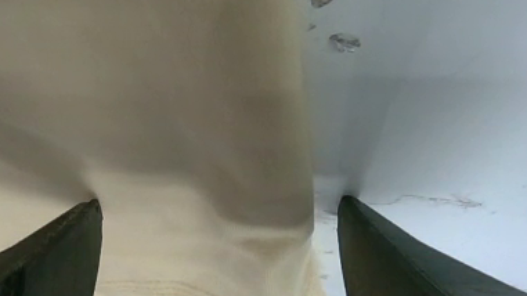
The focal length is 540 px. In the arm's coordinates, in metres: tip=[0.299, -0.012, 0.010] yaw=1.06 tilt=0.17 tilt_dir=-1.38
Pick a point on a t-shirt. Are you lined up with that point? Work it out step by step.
T-shirt: pixel (188, 262)
Spot straight below the gripper: (217, 207)
Gap right in the picture ≈ -0.009 m
Gap up in the picture ≈ -0.036 m
Picture right, in the arm's axes = (cos(yaw), sin(yaw)) = (cos(1.06), sin(1.06)) = (0.489, 0.872)
Picture up, in the arm's axes = (-sin(yaw), cos(yaw)) = (-0.872, 0.489)
Move = gap right * picture right + gap up * picture up = -0.009 * (0.489, 0.872) + (-0.036) * (-0.872, 0.489) = (0.027, -0.025) m
Goal = tip + move = (0.299, -0.012) + (0.027, -0.025) = (0.326, -0.037) m
Length of the move = sqrt(0.027^2 + (-0.025)^2) = 0.037 m
Lined up (within 0.02 m)? 0.037 >= 0.02, so no
